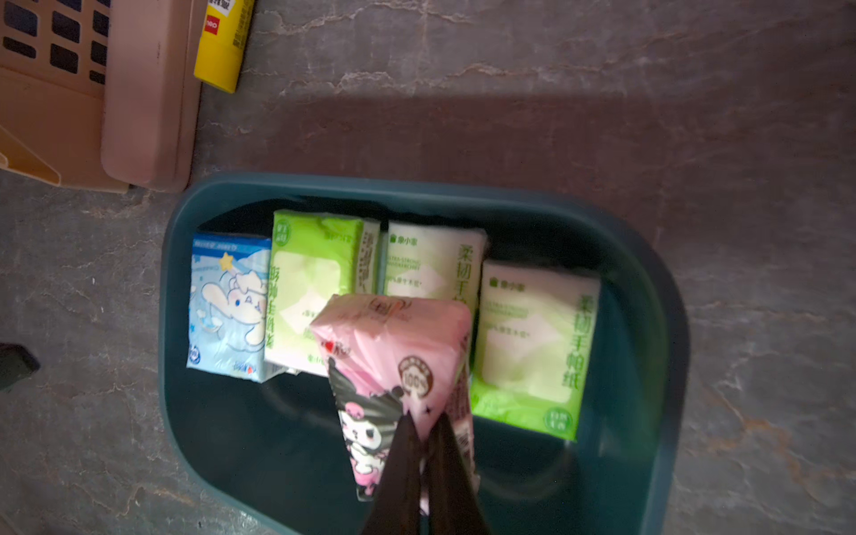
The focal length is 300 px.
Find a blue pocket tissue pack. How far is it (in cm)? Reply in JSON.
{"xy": [230, 264], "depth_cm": 16.0}
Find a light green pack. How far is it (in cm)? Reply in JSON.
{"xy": [539, 305], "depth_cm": 13.7}
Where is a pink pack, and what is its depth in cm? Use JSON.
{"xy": [393, 344], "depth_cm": 8.4}
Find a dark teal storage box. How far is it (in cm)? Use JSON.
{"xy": [257, 437], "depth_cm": 19.5}
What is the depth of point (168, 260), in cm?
16.8
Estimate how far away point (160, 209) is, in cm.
26.6
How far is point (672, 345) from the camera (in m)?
0.094
